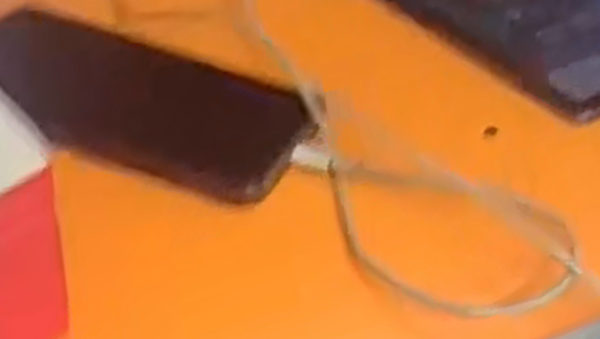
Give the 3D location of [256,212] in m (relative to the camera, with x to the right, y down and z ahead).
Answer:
(-0.017, 0.017, 0.458)

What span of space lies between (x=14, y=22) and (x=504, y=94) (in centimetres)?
23.3

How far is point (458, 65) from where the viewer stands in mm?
546

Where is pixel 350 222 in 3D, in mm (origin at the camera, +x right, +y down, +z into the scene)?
(21, 21, 451)

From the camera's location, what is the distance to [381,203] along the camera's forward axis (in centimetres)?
45.3

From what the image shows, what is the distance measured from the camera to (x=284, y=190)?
0.462 m

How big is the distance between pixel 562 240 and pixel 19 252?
20.2 cm

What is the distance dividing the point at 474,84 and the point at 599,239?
10.8 centimetres

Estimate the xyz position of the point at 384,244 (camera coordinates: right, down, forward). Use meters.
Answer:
(0.034, 0.030, 0.447)

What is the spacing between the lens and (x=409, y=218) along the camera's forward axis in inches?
17.59

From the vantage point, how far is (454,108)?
20.16 inches

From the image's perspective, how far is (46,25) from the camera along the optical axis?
0.526 m

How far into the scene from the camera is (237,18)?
55.9 cm

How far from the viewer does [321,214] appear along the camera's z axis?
0.452 meters

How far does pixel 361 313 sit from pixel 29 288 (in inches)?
5.32

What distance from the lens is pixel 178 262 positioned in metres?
0.460

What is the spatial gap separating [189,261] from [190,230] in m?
0.012

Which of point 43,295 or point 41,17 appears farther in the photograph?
point 41,17

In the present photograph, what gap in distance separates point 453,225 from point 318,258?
0.056 meters
